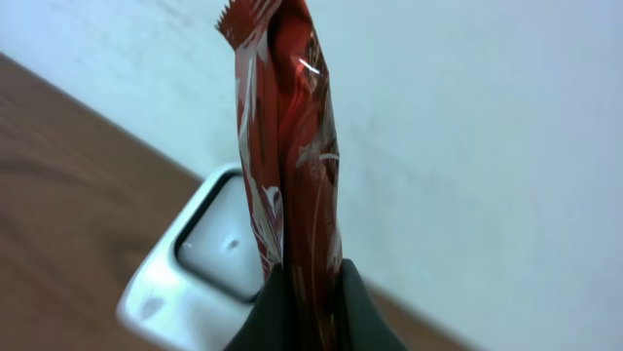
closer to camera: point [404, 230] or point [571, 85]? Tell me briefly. Point [571, 85], it seems.
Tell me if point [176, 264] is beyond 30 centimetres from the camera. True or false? False
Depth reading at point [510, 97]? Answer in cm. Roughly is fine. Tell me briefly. Around 20 centimetres.
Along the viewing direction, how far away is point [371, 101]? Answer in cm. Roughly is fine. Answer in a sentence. The depth is 23 centimetres.
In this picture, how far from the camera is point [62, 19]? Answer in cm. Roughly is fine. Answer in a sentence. The camera is 26 centimetres from point [62, 19].
